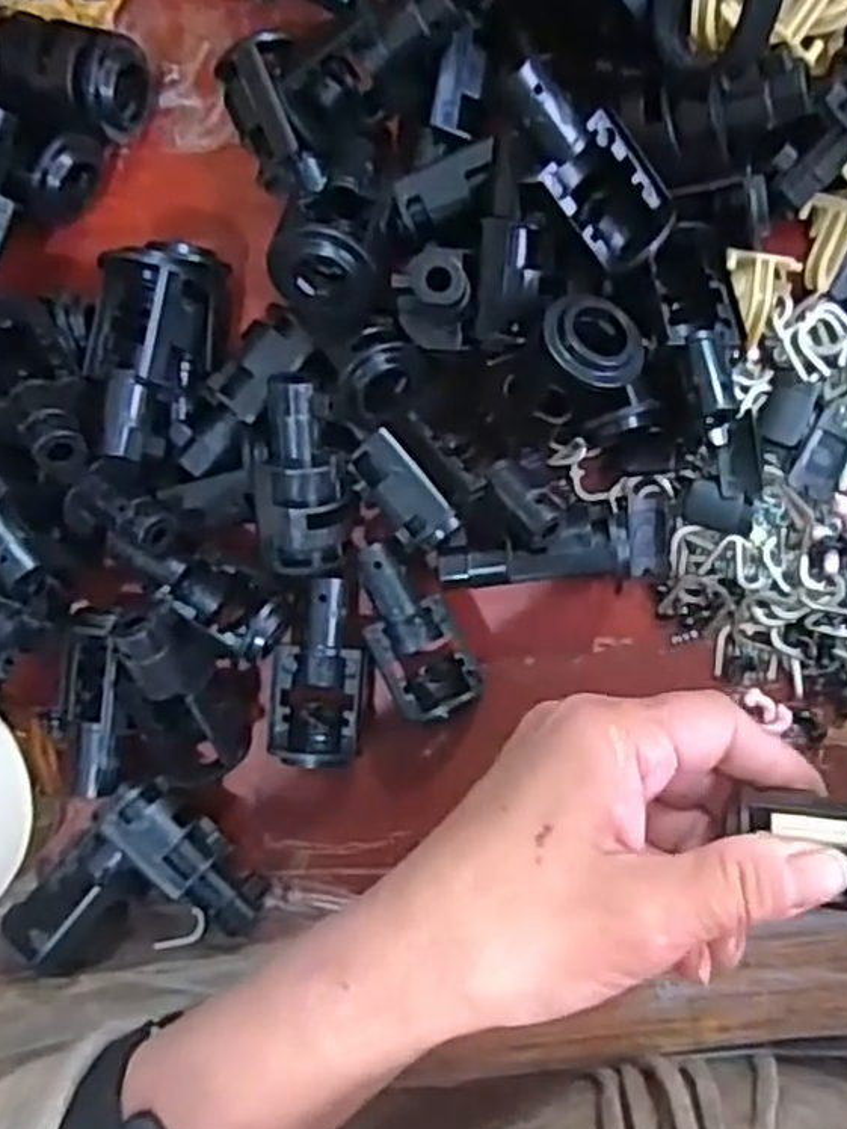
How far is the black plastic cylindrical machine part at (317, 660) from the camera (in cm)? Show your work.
Opposite edges: (325, 577), (313, 768)
Actual size: about 5.6 cm
Apparent size = sqrt((325 - 313)^2 + (768 - 577)^2) = 191 px
Focal length: about 920 px
Distance = focal length * actual size / apparent size = 920 * 5.6 / 191 = 27.0 cm
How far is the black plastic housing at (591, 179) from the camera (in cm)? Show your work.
Opposite edges: (511, 74), (656, 251)
Actual size: about 5.6 cm
Apparent size = sqrt((656 - 511)^2 + (251 - 74)^2) = 229 px
Distance = focal length * actual size / apparent size = 920 * 5.6 / 229 = 22.5 cm
